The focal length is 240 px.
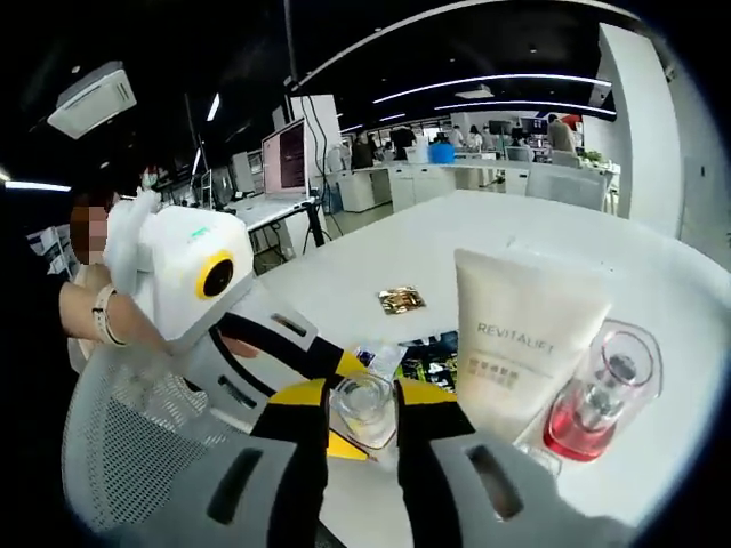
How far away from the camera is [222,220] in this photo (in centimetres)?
10.2

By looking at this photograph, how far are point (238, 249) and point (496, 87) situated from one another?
5.881 metres

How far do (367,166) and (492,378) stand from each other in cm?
376.4

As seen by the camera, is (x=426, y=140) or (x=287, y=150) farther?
(x=426, y=140)

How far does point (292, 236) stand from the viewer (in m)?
2.031

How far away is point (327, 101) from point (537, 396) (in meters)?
5.072

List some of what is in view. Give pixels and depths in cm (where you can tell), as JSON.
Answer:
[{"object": "white mesh chair", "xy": [121, 457]}, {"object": "small gold packet", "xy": [402, 301], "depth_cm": 37.4}, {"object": "white Revitalift tube", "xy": [520, 344], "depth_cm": 7.0}, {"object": "small clear glass jar", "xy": [364, 402]}]

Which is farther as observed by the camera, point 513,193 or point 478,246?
point 513,193

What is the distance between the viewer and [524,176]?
5.535 ft

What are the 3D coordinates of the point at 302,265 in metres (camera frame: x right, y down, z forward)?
(-0.147, -0.019, 0.572)

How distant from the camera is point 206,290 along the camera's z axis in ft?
0.324

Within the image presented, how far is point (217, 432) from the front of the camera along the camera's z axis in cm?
19.5

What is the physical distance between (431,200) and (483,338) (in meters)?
0.939

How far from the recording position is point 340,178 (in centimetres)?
368.3

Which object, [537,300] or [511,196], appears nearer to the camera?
[537,300]

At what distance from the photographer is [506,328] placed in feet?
0.240

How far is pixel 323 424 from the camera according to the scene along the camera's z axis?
70mm

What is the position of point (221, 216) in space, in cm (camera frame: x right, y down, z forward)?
(-7.1, -2.9, 10.4)
